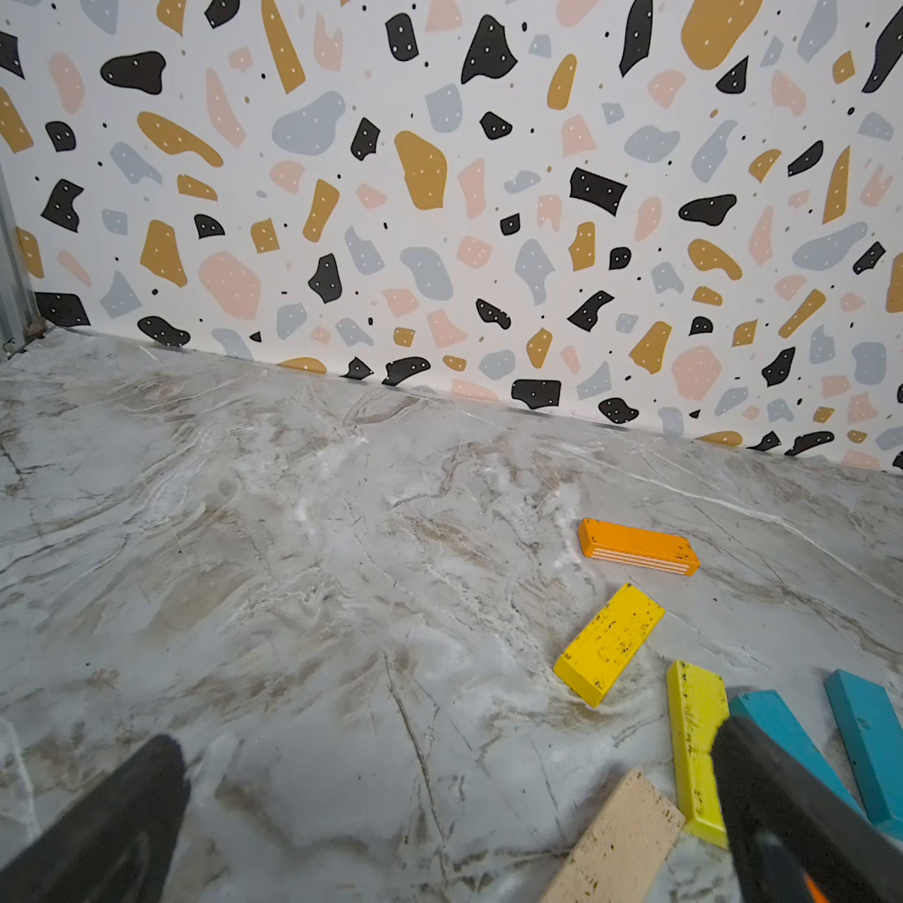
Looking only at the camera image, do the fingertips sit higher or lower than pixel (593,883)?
In the camera image, the fingertips appear higher than pixel (593,883).
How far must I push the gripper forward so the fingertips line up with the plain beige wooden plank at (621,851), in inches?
I'd say 2.6 inches.
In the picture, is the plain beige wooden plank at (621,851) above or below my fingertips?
The plain beige wooden plank at (621,851) appears below the fingertips in the picture.
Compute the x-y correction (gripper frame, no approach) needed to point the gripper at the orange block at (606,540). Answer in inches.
The alignment correction needed for the orange block at (606,540) in gripper coordinates is 5.2 inches to the right and 5.0 inches down.
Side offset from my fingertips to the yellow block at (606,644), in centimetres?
Roughly 10.6 centimetres to the right.
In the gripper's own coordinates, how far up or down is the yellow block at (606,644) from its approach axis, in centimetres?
The gripper's vertical error to the yellow block at (606,644), expressed in its own frame, is 13.7 centimetres down.
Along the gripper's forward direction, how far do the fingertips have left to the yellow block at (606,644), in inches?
Close to 6.5 inches.
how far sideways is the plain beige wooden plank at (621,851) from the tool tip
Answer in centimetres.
Roughly 8.4 centimetres to the right for the plain beige wooden plank at (621,851).
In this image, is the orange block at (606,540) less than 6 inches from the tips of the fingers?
No
